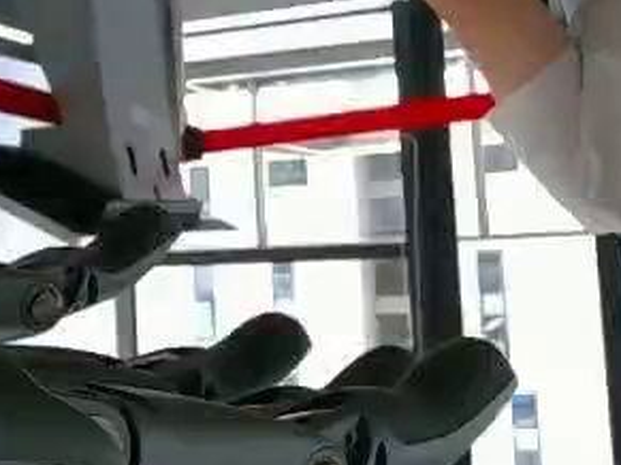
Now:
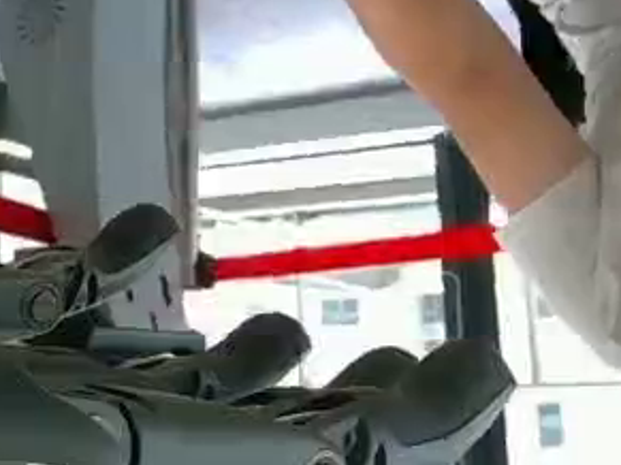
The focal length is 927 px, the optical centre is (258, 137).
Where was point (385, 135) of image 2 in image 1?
[347, 3]
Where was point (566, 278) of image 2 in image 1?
[552, 157]
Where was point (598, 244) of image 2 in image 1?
[581, 125]
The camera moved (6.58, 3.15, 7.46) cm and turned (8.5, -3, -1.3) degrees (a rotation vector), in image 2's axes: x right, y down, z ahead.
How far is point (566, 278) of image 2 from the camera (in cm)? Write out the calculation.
In image 1: (552, 157)
Lens distortion: small
Corrected for the turn = (552, 157) rotated by (-8.5, 3, 1.3) degrees = (609, 305)
Parallax in x = 609 - 566 = 43 px
Pixels from centre = 609 - 258 = 351 px
Depth = (focal length * move right - pixels from centre * move ahead) / parallax = (927 * 6.58 - 351 * 7.46) / 43 = (6099.66 - 2618.46) / 43 = 3481.2 / 43 = 81.0 cm
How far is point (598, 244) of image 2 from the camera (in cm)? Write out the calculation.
In image 1: (581, 125)
Lens distortion: small
Corrected for the turn = (581, 125) rotated by (-8.5, 3, 1.3) degrees = (639, 273)
Parallax in x = 639 - 598 = 41 px
Pixels from centre = 639 - 258 = 381 px
Depth = (focal length * move right - pixels from centre * move ahead) / parallax = (927 * 6.58 - 381 * 7.46) / 41 = (6099.66 - 2842.26) / 41 = 3257.4 / 41 = 79.4 cm
